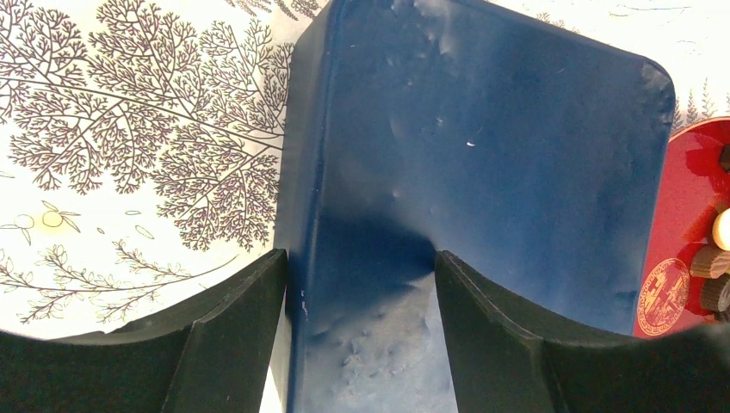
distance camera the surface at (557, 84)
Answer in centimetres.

15.9 centimetres

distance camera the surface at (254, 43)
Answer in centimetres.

16.6 centimetres

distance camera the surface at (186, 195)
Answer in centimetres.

16.5 centimetres

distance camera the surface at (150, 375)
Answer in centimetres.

5.6 centimetres

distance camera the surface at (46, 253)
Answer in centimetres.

14.9 centimetres

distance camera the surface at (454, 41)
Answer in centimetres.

14.1 centimetres

